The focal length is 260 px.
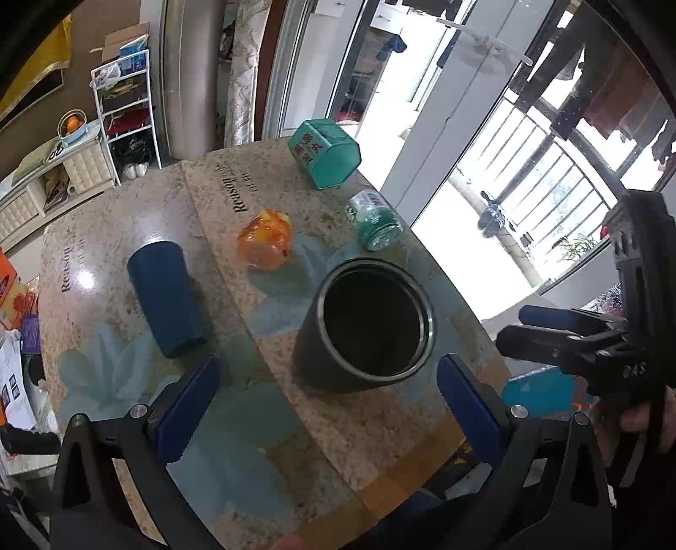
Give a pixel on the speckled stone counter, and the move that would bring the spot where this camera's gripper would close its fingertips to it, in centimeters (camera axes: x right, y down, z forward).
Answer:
(380, 427), offset (5.7, 14.2, 14.4)

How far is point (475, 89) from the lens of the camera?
0.443 metres

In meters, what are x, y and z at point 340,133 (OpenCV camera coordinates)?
(0.013, -0.244, 0.380)

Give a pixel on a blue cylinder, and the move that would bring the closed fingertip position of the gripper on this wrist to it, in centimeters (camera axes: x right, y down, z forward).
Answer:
[165,298], offset (-16.8, -1.7, 9.2)

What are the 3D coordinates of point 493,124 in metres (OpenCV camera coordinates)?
(1.383, -1.352, 1.604)

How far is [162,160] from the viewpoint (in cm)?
128.6

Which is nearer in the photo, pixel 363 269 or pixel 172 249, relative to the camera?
pixel 363 269

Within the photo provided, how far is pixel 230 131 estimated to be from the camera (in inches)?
51.04

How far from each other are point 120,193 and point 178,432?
0.468m

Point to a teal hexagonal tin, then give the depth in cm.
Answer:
(324, 159), 37.7 cm

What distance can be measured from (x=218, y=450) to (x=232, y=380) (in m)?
0.084

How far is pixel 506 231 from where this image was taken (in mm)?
1822

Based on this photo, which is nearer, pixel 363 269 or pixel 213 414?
pixel 363 269

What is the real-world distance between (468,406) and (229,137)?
1.712 meters

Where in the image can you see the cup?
(364,326)

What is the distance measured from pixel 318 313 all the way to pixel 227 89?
1.638 metres

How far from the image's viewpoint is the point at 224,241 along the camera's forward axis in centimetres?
34.2

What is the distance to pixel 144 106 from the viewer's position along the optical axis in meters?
0.957

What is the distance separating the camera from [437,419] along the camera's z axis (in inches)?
11.60

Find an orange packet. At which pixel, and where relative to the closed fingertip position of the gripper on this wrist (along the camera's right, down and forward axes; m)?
(265, 246), offset (-0.076, -0.075, 0.154)

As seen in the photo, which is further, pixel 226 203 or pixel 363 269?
pixel 226 203

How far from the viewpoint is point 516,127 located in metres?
1.434
